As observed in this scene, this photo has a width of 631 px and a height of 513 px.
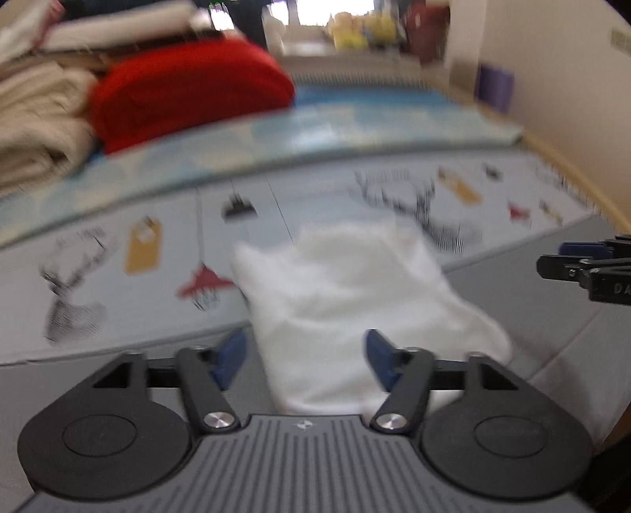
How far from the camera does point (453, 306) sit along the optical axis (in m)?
0.28

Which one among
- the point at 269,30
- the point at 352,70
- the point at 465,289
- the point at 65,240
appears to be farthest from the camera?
the point at 352,70

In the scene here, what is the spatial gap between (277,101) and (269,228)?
491mm

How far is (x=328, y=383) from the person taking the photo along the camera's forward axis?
0.24 meters

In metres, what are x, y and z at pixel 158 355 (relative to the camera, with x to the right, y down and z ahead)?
(-0.175, 0.106, 0.299)

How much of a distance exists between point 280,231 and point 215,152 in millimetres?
331

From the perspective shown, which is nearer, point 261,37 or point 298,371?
point 298,371

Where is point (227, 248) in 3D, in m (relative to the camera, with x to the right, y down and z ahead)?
(-0.119, -0.024, 0.423)

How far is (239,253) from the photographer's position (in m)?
0.35

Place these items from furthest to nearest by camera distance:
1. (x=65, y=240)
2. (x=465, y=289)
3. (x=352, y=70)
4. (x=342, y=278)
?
1. (x=352, y=70)
2. (x=65, y=240)
3. (x=465, y=289)
4. (x=342, y=278)

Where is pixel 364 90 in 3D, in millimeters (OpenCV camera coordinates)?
(231, -725, 1056)

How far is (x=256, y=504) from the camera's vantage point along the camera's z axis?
1.48 inches

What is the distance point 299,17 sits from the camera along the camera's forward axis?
1.55 meters

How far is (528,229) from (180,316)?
0.62 m

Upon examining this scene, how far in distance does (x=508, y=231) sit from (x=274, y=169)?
0.48 metres

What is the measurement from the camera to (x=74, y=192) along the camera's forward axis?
0.55 meters

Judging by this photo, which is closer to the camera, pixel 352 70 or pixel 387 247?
pixel 387 247

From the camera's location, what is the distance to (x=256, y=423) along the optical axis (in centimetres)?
6.0

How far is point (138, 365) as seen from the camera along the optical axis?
81 mm

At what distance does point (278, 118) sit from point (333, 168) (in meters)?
0.29

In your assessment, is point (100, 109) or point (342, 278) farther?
point (100, 109)

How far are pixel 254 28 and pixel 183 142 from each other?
0.46 metres

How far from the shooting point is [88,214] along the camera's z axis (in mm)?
489
